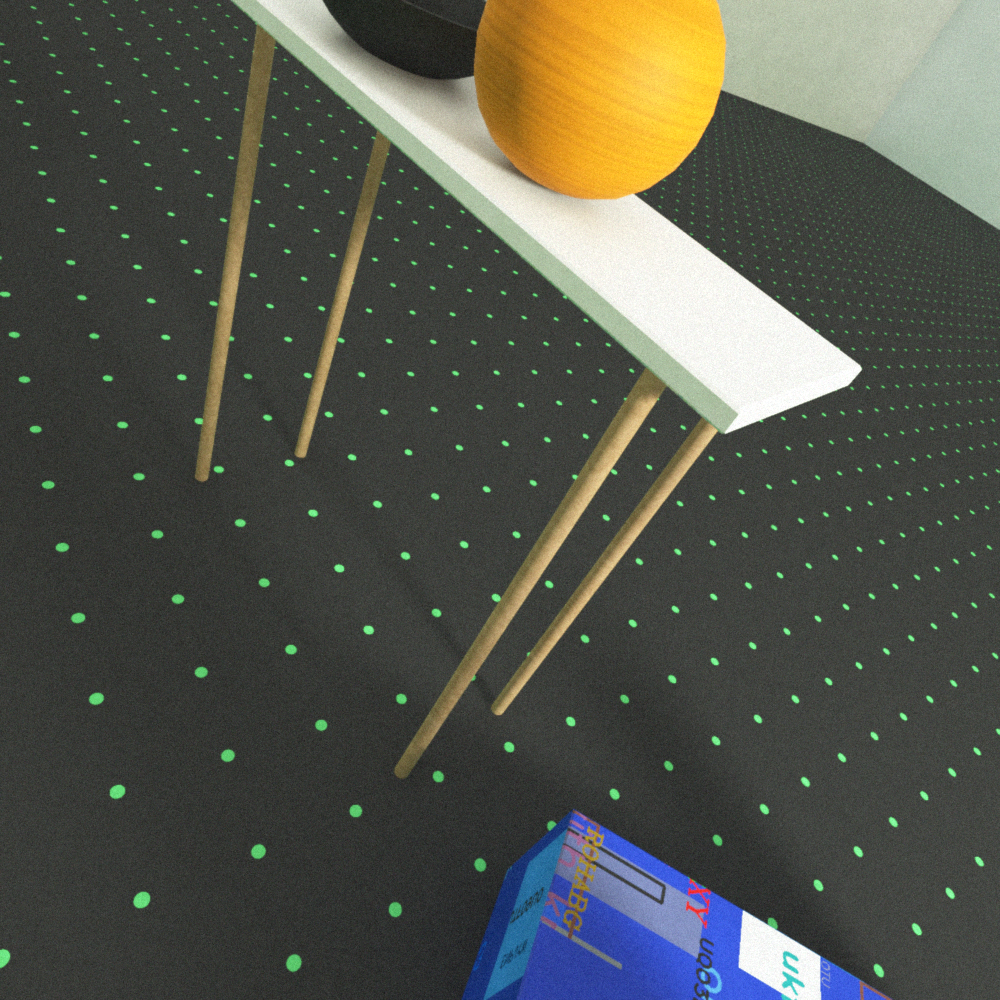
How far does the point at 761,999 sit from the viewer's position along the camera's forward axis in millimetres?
251

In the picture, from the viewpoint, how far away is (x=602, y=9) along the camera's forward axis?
0.17m

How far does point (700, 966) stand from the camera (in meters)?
0.25

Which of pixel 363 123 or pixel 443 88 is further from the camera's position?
pixel 363 123

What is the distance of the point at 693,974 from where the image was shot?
24.8 centimetres

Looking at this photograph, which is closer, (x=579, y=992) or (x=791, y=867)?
(x=579, y=992)

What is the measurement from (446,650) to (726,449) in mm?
404

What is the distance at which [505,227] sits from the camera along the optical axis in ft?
0.65

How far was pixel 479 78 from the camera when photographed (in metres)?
0.20

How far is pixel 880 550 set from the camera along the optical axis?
0.66 meters

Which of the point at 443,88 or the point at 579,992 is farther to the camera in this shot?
the point at 443,88

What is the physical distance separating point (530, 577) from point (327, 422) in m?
0.30

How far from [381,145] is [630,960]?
34.9 cm

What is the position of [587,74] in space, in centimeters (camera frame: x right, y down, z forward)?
(2.2, -10.7, 17.7)

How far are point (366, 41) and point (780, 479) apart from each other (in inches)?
21.98

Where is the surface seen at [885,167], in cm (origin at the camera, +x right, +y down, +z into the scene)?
(160.5, -138.4, 293.2)

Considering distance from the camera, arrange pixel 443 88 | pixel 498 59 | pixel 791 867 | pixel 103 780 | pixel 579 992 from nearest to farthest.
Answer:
pixel 498 59, pixel 579 992, pixel 443 88, pixel 103 780, pixel 791 867

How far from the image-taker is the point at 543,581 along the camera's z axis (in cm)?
45.9

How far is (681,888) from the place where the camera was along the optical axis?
10.60 inches

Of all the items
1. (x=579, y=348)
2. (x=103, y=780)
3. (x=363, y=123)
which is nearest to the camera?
(x=103, y=780)

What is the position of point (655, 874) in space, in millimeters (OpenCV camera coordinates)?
(59, 143, 269)

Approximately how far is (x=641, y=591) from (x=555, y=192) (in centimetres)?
32.2

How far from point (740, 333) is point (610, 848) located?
7.71 inches
